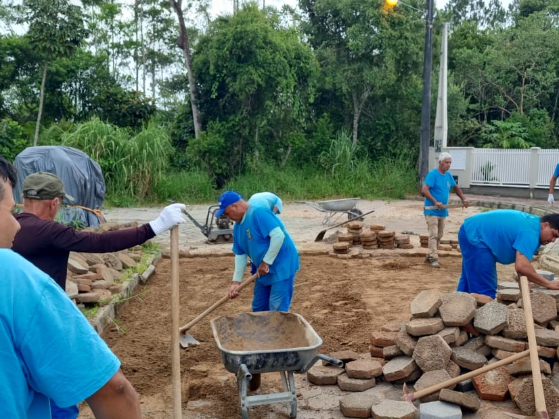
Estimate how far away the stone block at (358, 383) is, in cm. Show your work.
Edges: (337, 380), (375, 385)
Actual size ≈ 31.0 cm
Apparent size = √((375 - 337)² + (385 - 380)²) = 38 px
Focal length ≈ 610 px
Depth = focal length · actual size / apparent size = 610 · 31.0 / 38 = 497.6 cm
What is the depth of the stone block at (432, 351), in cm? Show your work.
Edges: (412, 354), (452, 353)
Actual size ≈ 30.9 cm
Apparent size = √((452 - 412)² + (354 - 353)²) = 40 px
Depth = focal length · actual size / apparent size = 610 · 30.9 / 40 = 471.2 cm
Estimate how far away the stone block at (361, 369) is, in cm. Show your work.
Edges: (344, 368), (383, 368)
Actual size ≈ 31.2 cm
Apparent size = 383 - 344 = 39 px
Depth = focal length · actual size / apparent size = 610 · 31.2 / 39 = 488.0 cm
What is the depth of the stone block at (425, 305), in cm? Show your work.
Edges: (410, 303), (441, 303)
Actual size ≈ 25.9 cm
Apparent size = 441 - 410 = 31 px
Depth = focal length · actual size / apparent size = 610 · 25.9 / 31 = 509.6 cm
